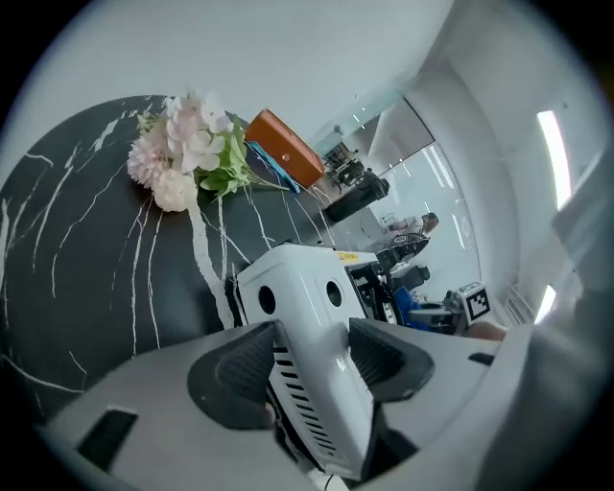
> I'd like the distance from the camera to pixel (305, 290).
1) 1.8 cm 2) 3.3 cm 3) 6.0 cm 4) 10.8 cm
4
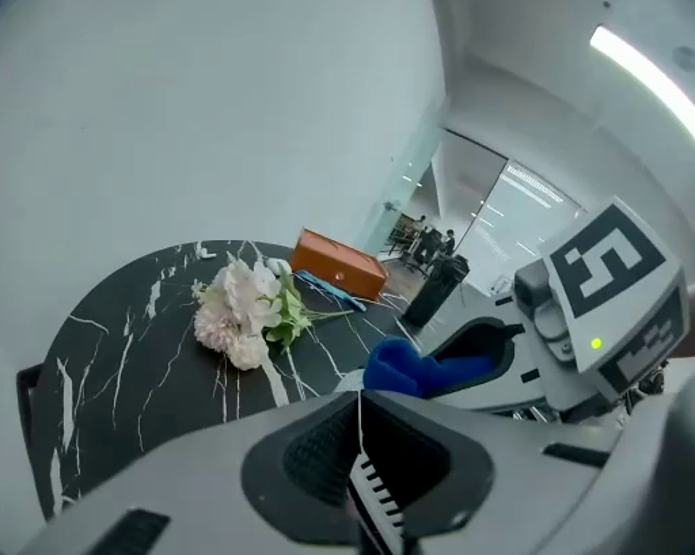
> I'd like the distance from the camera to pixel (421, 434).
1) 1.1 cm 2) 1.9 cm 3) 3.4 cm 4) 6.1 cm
4
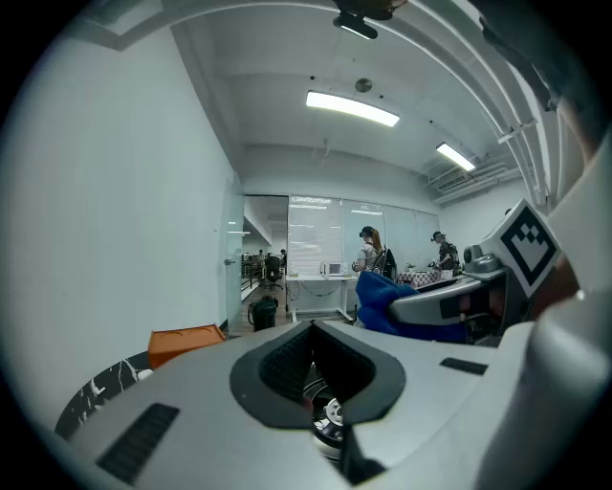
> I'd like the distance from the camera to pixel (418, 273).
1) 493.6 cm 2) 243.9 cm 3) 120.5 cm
2
